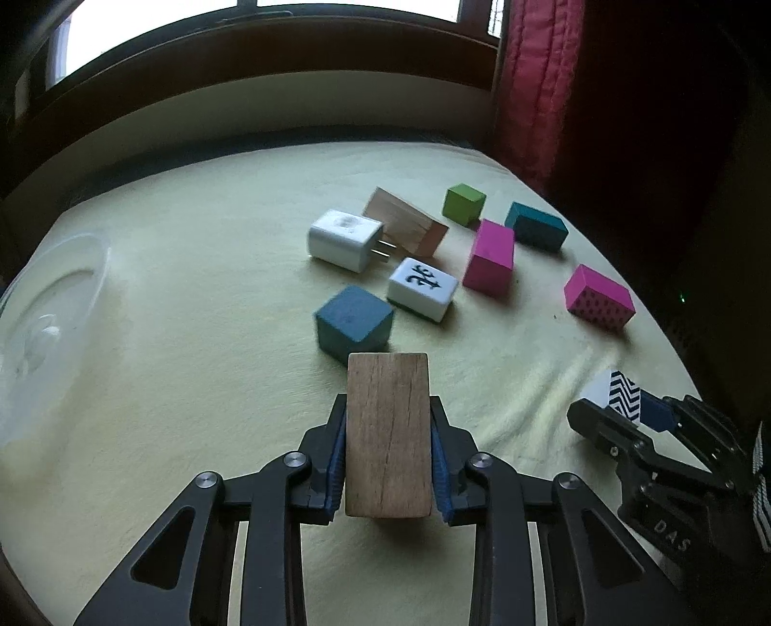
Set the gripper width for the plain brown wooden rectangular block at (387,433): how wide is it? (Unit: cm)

Maybe 2.8 centimetres.

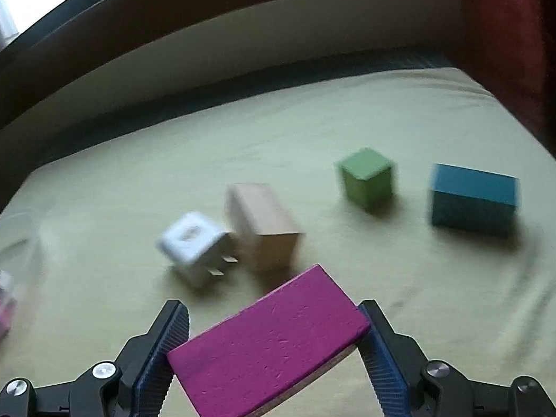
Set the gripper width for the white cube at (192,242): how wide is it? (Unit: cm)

Maybe 3.9 centimetres.

